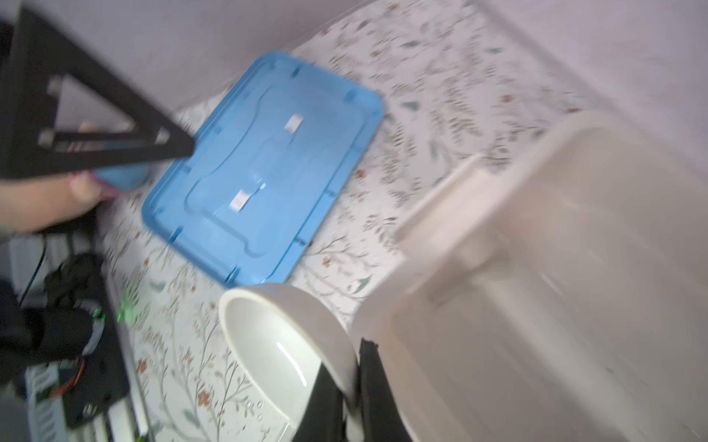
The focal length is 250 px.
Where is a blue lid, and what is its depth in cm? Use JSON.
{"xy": [237, 204], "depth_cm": 35.4}
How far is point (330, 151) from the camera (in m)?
0.368
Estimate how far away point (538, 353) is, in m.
0.274
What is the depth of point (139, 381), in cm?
30.3
